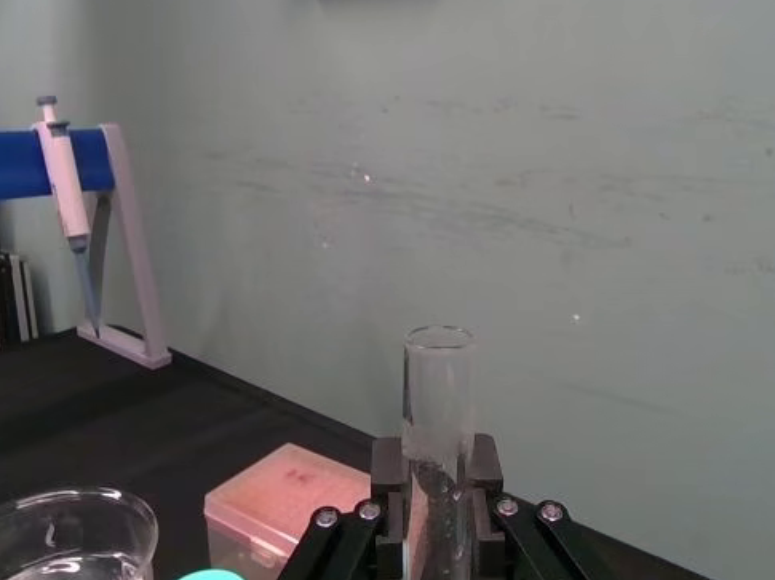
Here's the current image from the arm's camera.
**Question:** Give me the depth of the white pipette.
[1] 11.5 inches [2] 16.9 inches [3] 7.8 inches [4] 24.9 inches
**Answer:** [4]

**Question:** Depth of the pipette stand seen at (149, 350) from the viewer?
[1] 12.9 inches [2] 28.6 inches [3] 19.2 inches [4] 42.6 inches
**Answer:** [2]

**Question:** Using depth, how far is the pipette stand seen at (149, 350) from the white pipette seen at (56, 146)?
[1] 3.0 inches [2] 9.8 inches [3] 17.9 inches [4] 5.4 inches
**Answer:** [2]

